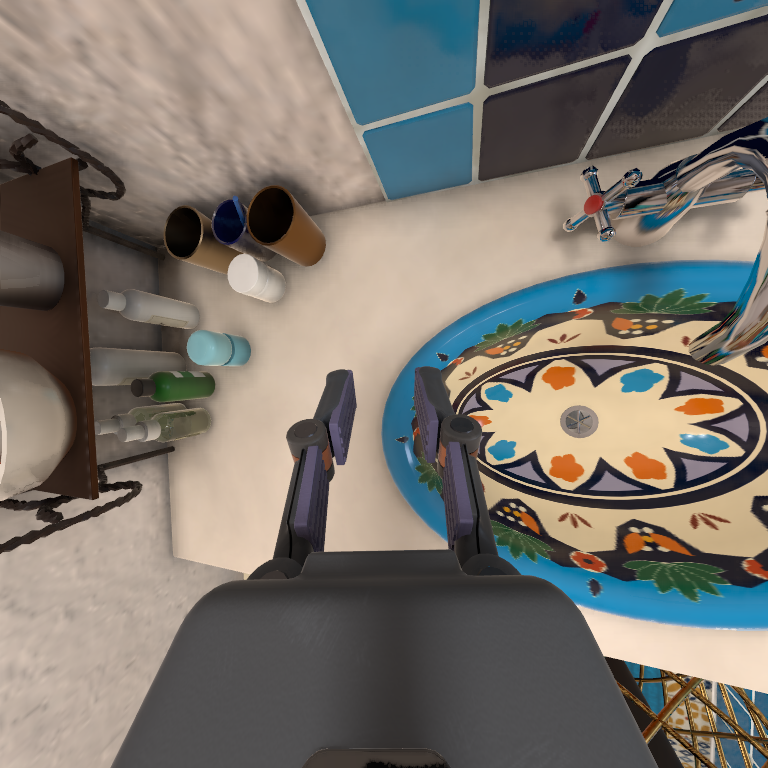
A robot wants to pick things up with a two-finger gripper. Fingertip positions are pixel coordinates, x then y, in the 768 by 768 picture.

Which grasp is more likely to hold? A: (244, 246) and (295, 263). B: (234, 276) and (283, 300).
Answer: B

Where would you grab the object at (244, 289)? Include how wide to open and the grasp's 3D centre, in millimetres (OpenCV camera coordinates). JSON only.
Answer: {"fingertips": [[253, 302], [270, 260]], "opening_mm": 58, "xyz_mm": [-162, -136, 358]}

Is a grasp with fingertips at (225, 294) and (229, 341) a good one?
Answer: No

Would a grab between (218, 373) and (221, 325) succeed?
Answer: Yes

